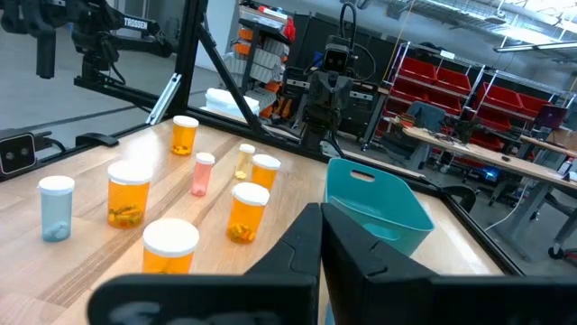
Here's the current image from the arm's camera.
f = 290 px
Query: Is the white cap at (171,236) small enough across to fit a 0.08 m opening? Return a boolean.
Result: True
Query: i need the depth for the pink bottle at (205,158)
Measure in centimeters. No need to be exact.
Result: 42
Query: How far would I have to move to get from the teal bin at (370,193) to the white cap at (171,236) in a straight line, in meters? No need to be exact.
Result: 0.40
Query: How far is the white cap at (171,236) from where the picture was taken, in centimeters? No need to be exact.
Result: 24
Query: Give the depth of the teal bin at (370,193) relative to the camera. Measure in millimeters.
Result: 552
